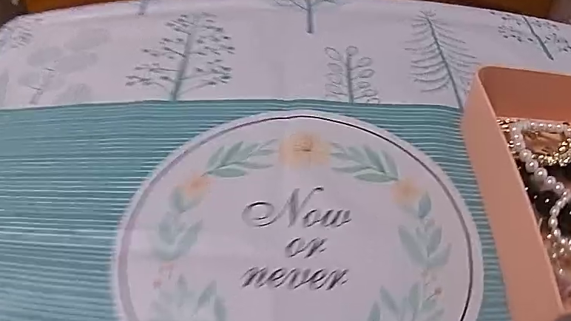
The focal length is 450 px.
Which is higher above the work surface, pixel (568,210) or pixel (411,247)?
pixel (568,210)
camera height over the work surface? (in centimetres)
20.9
